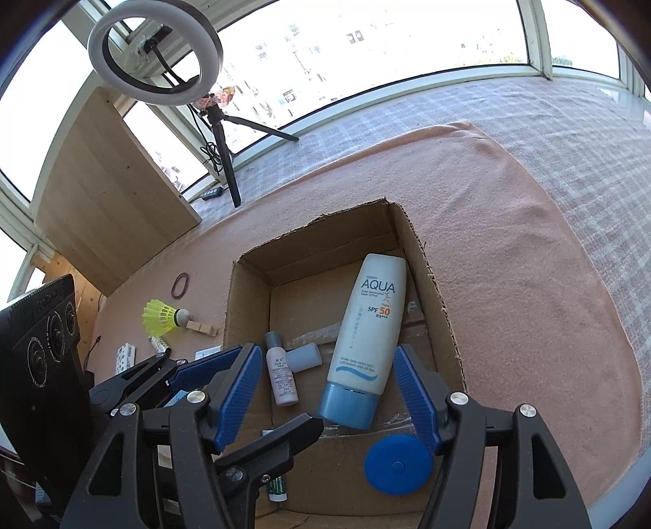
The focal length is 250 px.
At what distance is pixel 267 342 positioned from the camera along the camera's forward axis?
0.23m

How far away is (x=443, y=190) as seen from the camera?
256 millimetres

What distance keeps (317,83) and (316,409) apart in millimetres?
580

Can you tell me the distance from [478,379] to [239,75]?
63.5cm

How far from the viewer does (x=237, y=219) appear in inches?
15.97

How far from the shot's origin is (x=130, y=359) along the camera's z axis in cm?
36.0

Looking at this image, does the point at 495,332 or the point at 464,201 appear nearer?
the point at 495,332

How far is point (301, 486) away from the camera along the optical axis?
17.0 cm

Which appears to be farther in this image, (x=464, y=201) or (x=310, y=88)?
(x=310, y=88)

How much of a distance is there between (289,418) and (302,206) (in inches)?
10.71

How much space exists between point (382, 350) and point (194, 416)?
14.0 cm

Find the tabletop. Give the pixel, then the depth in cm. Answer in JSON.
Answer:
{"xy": [529, 265], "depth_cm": 17.8}

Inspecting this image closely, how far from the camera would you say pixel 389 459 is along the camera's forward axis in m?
0.14

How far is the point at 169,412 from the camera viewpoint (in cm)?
6.3

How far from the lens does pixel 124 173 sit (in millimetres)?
358

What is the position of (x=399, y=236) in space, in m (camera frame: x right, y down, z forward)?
(0.068, -0.044, 0.227)

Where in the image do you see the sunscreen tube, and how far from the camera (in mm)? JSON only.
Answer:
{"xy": [367, 326], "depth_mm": 187}

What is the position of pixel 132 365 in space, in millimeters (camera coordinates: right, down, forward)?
(-377, 160, 362)

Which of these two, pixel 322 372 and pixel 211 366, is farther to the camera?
pixel 322 372
